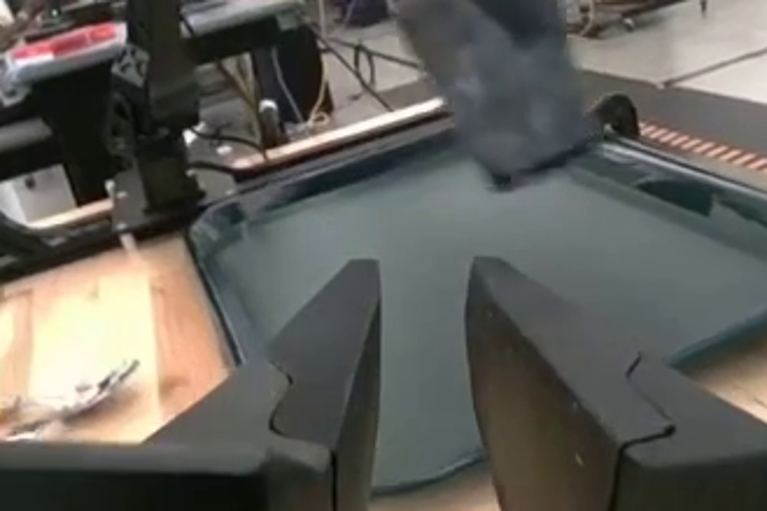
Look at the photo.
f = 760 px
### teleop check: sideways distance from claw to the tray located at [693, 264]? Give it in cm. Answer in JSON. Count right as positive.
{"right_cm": 20.7}

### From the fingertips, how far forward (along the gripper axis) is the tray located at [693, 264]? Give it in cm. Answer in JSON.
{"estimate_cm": 33.3}

